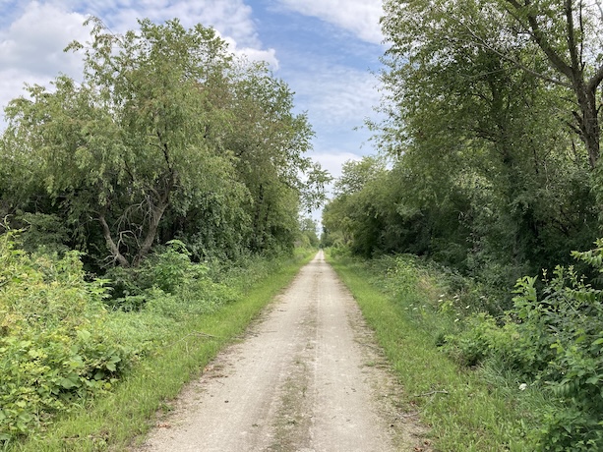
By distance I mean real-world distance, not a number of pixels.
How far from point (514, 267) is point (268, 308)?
7.66 meters

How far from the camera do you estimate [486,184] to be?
1484 cm

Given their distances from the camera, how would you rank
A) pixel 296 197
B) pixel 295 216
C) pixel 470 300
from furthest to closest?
pixel 295 216, pixel 296 197, pixel 470 300

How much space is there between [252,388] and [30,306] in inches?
144

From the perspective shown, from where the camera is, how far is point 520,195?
11656 millimetres

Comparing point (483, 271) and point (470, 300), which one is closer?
point (470, 300)

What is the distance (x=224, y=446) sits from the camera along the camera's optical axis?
12.6 feet

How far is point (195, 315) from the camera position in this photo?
9672mm

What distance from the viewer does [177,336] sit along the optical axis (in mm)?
7680

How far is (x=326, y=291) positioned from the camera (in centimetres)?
1603

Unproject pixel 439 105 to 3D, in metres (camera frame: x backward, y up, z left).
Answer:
(-12.02, 3.50, -4.00)

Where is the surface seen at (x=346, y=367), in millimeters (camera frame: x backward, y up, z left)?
(-6371, -2174, -697)

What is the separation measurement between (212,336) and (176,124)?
23.0 ft

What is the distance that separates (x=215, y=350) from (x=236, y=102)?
1495 centimetres

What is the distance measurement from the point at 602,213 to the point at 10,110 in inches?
638

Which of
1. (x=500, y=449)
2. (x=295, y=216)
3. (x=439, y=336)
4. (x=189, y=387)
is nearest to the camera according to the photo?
(x=500, y=449)

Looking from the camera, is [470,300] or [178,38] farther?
[178,38]

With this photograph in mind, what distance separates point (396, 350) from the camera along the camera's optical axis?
707 centimetres

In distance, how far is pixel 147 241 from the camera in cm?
1420

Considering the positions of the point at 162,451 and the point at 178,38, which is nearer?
the point at 162,451

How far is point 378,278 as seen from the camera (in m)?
18.9

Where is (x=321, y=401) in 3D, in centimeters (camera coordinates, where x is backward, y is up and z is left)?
(-496, -210, -24)

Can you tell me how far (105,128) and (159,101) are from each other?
1.66 m
